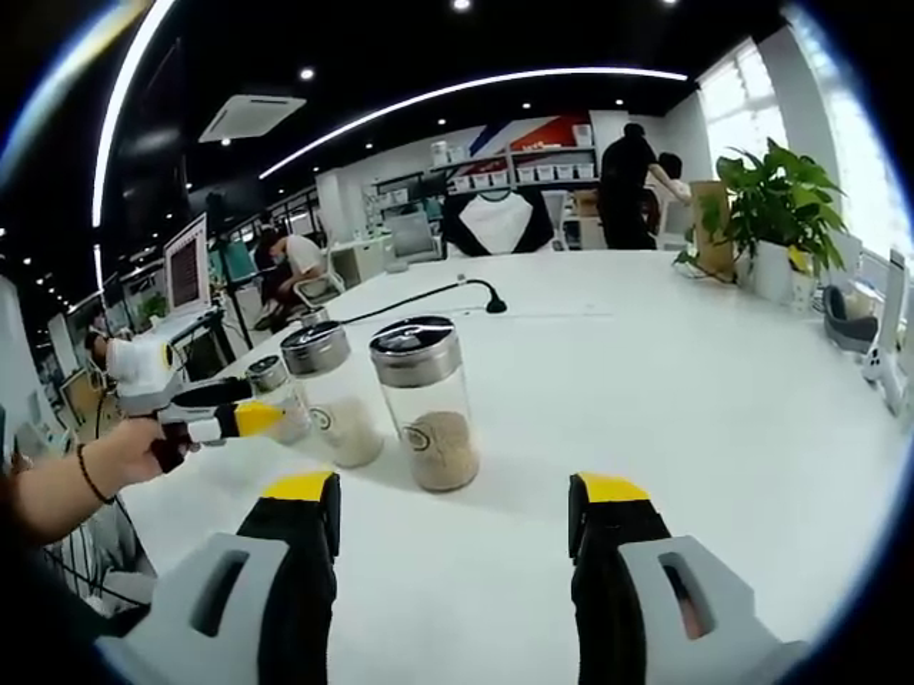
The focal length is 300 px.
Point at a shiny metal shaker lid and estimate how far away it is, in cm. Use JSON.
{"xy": [417, 350], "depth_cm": 15.8}
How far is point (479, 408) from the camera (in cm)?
29.4
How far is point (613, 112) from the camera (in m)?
3.23
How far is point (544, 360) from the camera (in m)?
0.35
